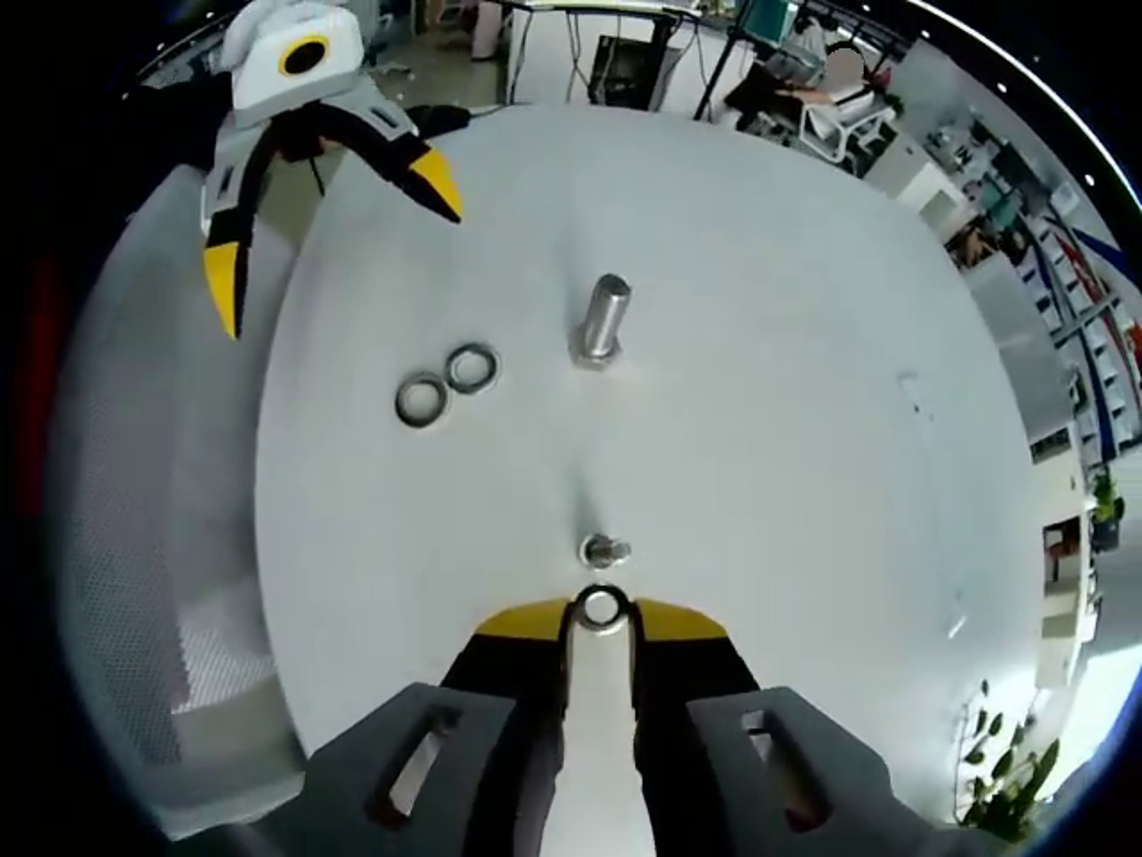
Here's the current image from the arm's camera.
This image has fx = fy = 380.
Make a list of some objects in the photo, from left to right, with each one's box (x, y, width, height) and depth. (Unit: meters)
silver metal bolt: [573, 273, 59, 97]; 0.221 m
silver metal bolt: [580, 534, 52, 37]; 0.189 m

